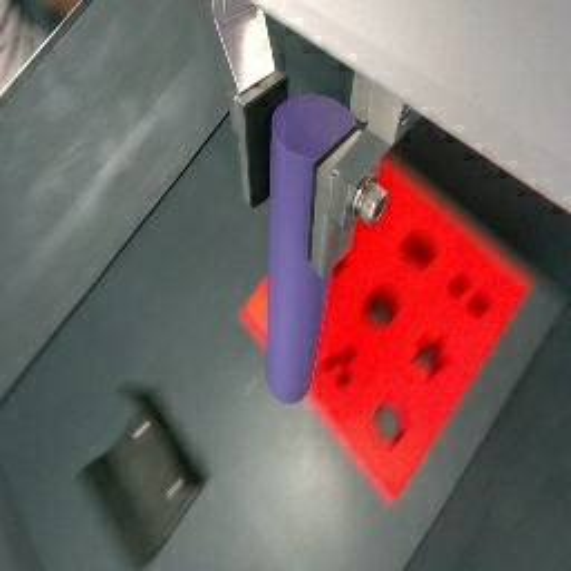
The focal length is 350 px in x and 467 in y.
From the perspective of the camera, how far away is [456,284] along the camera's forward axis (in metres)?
0.40

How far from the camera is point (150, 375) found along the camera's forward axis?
1.585ft

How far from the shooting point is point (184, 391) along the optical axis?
0.47 m

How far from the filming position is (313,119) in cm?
13.5

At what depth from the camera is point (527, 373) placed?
39.1 cm

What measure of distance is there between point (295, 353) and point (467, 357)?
0.838ft

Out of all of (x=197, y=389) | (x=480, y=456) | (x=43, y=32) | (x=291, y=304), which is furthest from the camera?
(x=43, y=32)

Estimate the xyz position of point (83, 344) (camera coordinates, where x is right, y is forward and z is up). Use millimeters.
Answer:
(-291, 515, -66)

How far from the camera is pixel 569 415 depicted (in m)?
0.34

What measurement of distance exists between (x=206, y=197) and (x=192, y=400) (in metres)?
0.23

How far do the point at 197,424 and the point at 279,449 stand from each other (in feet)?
0.37

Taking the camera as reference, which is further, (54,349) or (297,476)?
(54,349)

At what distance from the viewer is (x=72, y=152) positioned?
0.49 m

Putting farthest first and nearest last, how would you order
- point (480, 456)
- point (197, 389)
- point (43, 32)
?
1. point (43, 32)
2. point (197, 389)
3. point (480, 456)

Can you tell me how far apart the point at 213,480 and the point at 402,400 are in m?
0.24

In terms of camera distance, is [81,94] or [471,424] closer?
[471,424]

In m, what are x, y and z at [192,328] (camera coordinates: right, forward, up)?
(-0.121, 0.489, -0.046)

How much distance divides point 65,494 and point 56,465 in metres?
0.03

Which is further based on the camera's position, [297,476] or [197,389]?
[197,389]

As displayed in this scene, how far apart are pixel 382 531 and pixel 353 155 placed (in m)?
0.37

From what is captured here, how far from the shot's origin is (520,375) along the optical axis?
39.8 cm

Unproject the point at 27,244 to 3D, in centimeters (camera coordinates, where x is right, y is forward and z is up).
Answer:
(-35.9, 49.3, 4.4)

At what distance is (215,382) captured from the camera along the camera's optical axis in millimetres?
464
